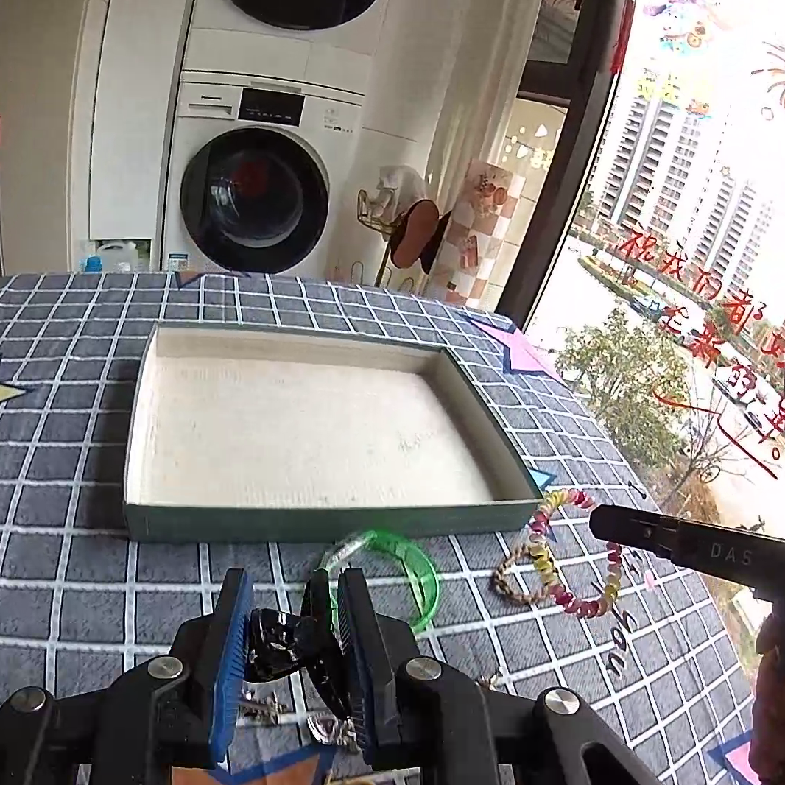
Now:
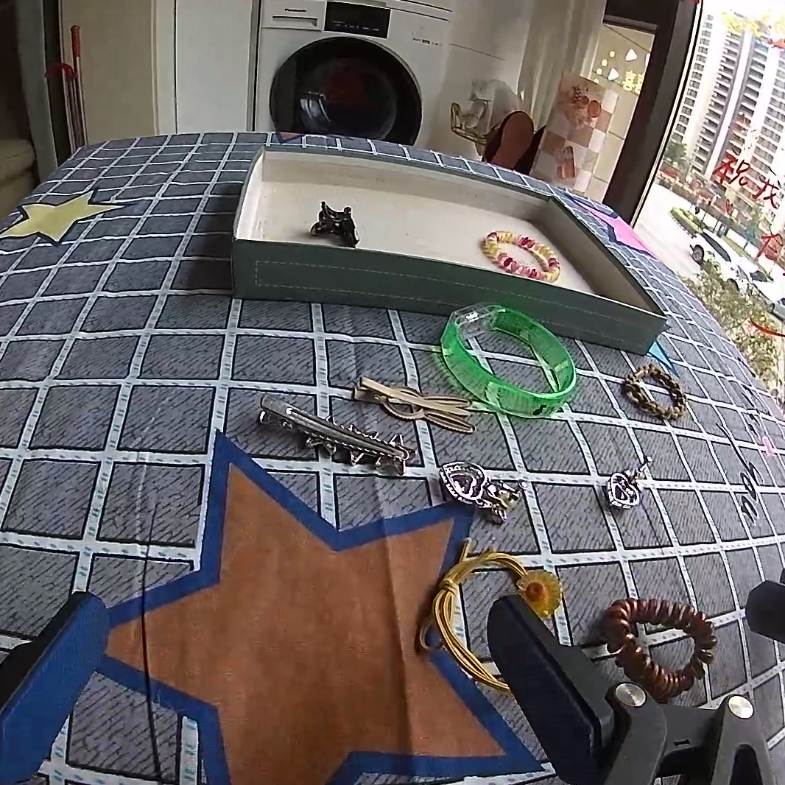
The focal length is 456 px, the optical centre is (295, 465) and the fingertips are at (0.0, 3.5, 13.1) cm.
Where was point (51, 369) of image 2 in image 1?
out of view
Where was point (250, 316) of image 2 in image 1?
[146, 566]
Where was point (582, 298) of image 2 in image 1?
[450, 510]
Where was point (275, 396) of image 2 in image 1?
[171, 661]
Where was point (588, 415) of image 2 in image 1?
[450, 627]
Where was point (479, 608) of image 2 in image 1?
out of view
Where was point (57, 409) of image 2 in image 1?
out of view
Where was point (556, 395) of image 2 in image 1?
[420, 618]
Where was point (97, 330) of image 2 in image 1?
[15, 577]
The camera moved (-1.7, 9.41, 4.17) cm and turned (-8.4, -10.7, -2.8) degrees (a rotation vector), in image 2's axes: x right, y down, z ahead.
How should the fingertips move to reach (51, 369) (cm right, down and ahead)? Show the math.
Match in image 1: out of view, so can't triangulate
Depth by eye ≈ 19.8 cm
Right of the camera ≈ -12.1 cm
Down from the camera ≈ -4.7 cm
Offset = (right, down, depth) - fingertips = (-12.1, -4.7, 19.8) - (0.0, 3.5, 13.1) = (-12.1, -8.2, 6.7) cm
If I closed now, would that point be between the fingertips? no
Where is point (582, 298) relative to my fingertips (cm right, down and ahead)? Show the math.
Match in image 1: (450, 510)
Lens distortion: too large to triangulate
Depth by eye ≈ 21.8 cm
Right of the camera ≈ 17.0 cm
Down from the camera ≈ -9.9 cm
Offset = (right, down, depth) - fingertips = (17.0, -9.9, 21.8) - (0.0, 3.5, 13.1) = (17.0, -13.4, 8.7) cm
If I closed now, would that point be between the fingertips? no
